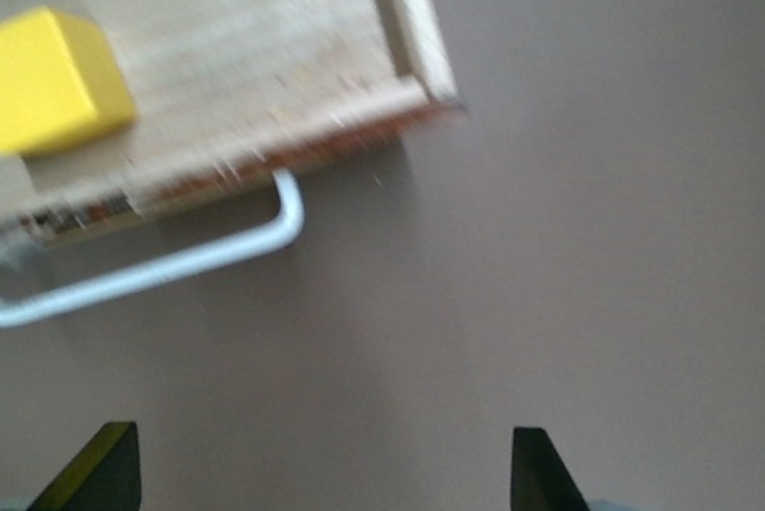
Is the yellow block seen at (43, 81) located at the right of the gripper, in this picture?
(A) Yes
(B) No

B

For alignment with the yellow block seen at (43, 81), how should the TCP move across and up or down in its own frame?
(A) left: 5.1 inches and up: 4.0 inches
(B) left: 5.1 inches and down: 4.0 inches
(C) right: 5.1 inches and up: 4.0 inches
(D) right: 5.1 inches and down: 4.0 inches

A

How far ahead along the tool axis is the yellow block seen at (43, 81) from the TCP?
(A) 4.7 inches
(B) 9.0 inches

A

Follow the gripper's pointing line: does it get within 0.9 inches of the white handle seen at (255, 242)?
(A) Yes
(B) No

B

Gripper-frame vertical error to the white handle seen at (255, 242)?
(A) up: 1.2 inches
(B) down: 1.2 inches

A

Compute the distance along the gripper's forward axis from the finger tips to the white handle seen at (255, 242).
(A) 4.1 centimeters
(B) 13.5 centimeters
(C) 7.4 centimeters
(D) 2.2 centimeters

B

